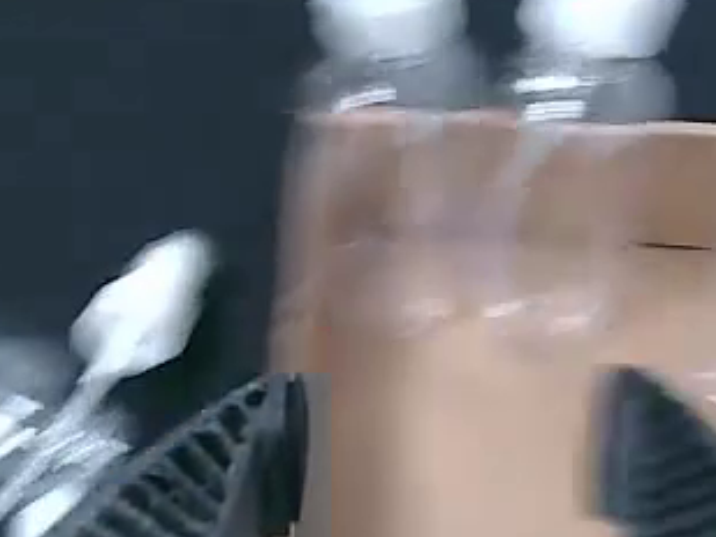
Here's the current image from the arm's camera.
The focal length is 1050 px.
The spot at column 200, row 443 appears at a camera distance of 11 cm.
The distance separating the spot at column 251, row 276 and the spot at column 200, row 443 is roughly 19 cm.
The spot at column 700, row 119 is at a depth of 34 cm.
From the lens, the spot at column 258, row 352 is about 29 cm away.
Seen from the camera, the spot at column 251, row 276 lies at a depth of 31 cm.
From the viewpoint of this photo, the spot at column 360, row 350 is 29 cm away.
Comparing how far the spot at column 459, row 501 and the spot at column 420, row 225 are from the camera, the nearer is the spot at column 459, row 501.
